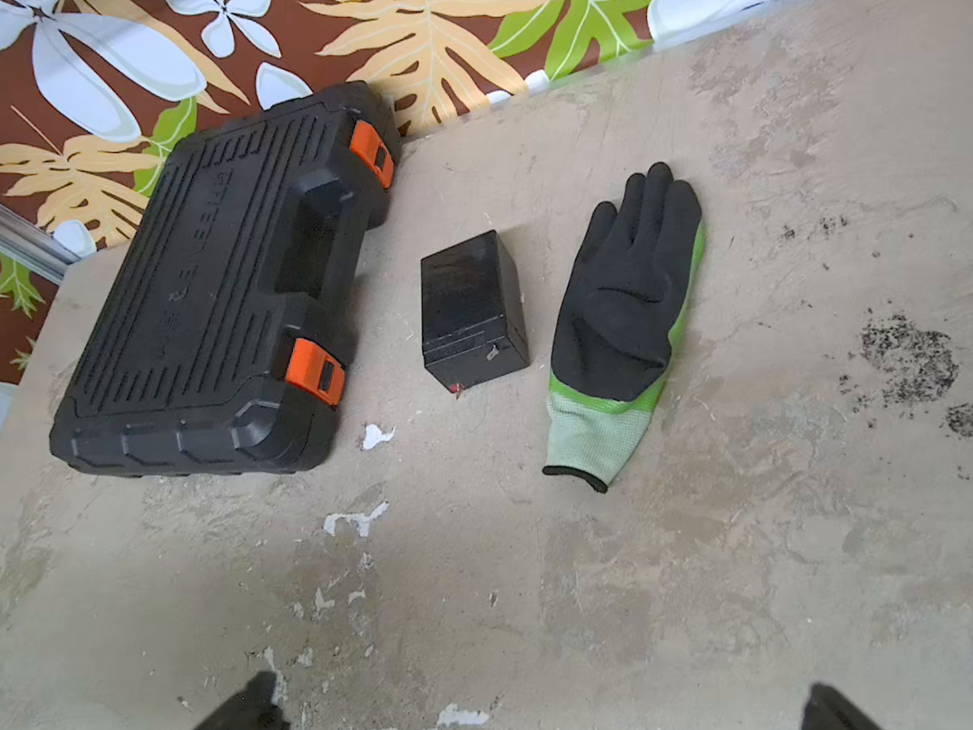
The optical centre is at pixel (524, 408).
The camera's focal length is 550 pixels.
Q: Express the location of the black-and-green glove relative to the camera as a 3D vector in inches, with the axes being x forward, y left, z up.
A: 15.8, -2.8, 3.1
